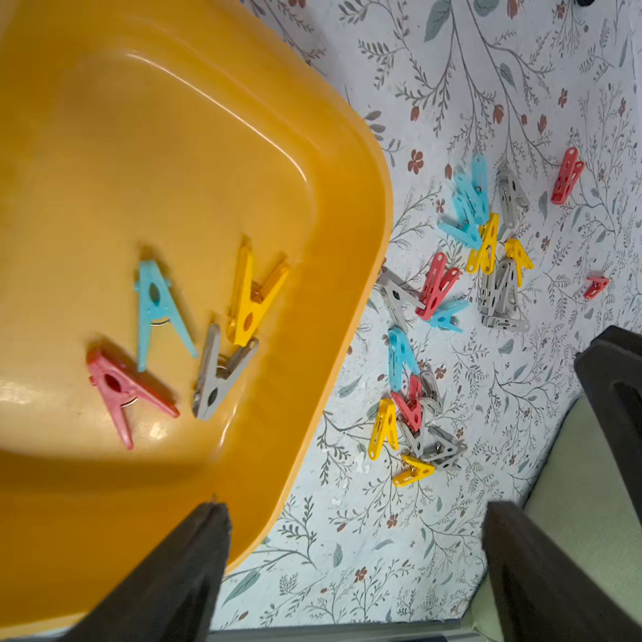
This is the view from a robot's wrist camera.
Query: How far to the side of the end effector does the red peg at (573, 166) lie?
Result: 23.9cm to the right
Query: Is the gripper to the left of the red clothespin at (120, 389) in the image?
Result: no
Query: Does the direction the gripper faces take it within 3cm of the yellow peg at (252, 299)?
Result: no
